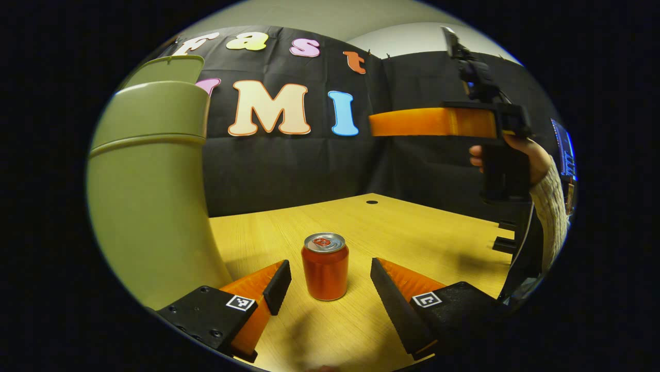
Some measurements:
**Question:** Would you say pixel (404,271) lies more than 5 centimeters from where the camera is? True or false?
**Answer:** true

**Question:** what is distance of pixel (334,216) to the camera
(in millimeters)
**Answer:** roughly 563 millimeters

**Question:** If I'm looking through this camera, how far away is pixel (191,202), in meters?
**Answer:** roughly 0.080 meters

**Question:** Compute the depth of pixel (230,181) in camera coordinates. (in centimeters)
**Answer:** roughly 54.3 centimeters

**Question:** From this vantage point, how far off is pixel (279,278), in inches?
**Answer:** roughly 4.2 inches

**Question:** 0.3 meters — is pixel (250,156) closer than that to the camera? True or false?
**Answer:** false

